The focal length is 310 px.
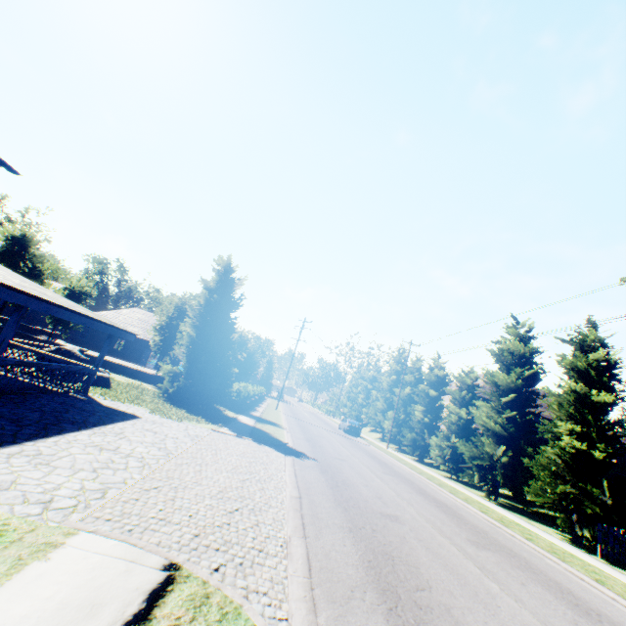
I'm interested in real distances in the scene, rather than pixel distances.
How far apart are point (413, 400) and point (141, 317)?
40738 millimetres

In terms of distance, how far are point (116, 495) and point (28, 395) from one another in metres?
7.36

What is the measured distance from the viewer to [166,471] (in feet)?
23.9

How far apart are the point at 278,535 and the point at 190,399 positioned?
14436 millimetres

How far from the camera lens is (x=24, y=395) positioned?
995 cm

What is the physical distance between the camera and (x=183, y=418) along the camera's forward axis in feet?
46.5

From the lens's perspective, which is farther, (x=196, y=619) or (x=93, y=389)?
(x=93, y=389)

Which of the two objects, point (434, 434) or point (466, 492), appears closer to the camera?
point (466, 492)

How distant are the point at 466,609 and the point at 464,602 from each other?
28 centimetres

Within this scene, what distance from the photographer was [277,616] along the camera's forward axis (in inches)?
148

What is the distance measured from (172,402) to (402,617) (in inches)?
652

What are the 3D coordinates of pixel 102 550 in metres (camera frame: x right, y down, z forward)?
(-2.59, 2.92, 3.85)

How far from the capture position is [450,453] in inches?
958

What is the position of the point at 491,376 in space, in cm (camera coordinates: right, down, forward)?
(1238, 437, 2170)

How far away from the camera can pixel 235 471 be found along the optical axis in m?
8.70

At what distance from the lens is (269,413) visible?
98.8ft

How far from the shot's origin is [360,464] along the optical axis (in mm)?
17406

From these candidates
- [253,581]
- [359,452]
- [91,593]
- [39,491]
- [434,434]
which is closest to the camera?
[91,593]

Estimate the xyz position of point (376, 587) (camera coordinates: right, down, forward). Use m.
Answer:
(1.03, 4.50, 5.13)

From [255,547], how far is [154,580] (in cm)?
195

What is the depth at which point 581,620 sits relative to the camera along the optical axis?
6367 mm

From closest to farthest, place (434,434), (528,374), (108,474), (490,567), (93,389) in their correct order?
(108,474), (490,567), (93,389), (528,374), (434,434)
